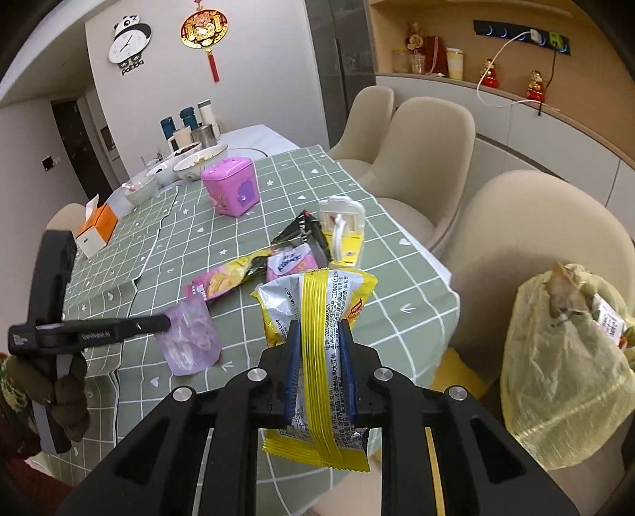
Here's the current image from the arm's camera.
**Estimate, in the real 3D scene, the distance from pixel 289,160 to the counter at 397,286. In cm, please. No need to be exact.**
Straight line: 47 centimeters.

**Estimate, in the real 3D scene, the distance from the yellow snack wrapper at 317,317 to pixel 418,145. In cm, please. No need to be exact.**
Straight line: 88 centimeters.

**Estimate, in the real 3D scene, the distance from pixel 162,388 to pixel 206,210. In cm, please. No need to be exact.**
Straight line: 37 centimeters.

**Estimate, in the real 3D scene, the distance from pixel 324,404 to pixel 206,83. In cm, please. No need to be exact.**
Straight line: 213 centimeters.

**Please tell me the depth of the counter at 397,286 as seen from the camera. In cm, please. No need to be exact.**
27 centimeters.

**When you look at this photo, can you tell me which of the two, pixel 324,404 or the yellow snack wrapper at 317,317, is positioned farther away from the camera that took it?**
That would be the yellow snack wrapper at 317,317.

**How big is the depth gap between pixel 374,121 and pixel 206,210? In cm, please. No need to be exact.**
Something like 58 centimeters.

